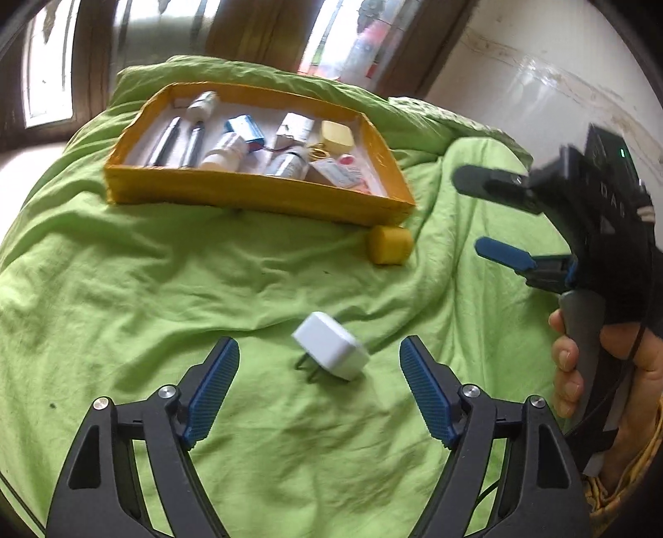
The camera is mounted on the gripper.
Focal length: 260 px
**what is distance of the spot at <405, 327> to the camera
Round it. Use a full sentence.**
The distance from the camera to the spot at <405, 327> is 22 cm.

**Please give distance of the spot at <403, 273> from the white charger @ <329, 351>. Round it. Use a full sentence.**
The real-world distance between the spot at <403, 273> and the white charger @ <329, 351> is approximately 14 cm.

**Tell me the distance from the camera to the green blanket @ <124, 290>. Round it. Use a full sentence.**
The depth of the green blanket @ <124, 290> is 14 cm.

**If I'm looking through this camera, how far away is the spot at <321, 180>? Round it. Use a full sentence.**
The camera depth at the spot at <321, 180> is 23 cm.

**Depth to the tray @ <232, 188>, please. Round it. Use a full sentence.**
The range from the camera to the tray @ <232, 188> is 20 cm.

**how far away is the white charger @ <329, 351> from the camera in this shot
Round it. Use a full sentence.**
The camera depth at the white charger @ <329, 351> is 14 cm.

**What distance is the spot at <436, 198> from the camera at? Round it. Use a full sentence.**
The spot at <436, 198> lies at roughly 35 cm from the camera.

